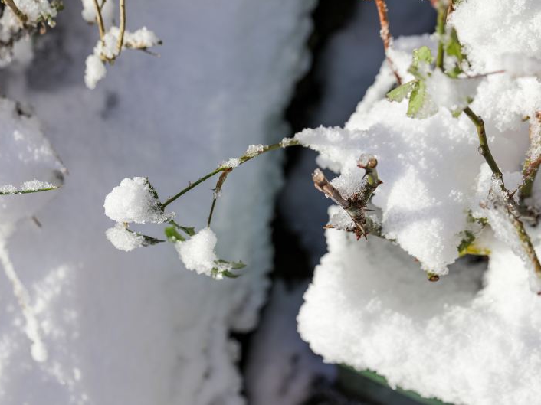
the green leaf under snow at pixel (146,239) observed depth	0.401 m.
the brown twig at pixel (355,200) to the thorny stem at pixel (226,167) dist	0.063 m.
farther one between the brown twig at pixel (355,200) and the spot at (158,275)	The spot at (158,275).
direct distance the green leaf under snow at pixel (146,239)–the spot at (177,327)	0.134 m.
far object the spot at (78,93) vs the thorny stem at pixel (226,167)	The spot at (78,93).
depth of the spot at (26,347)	0.478 m.
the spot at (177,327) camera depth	0.520 m.
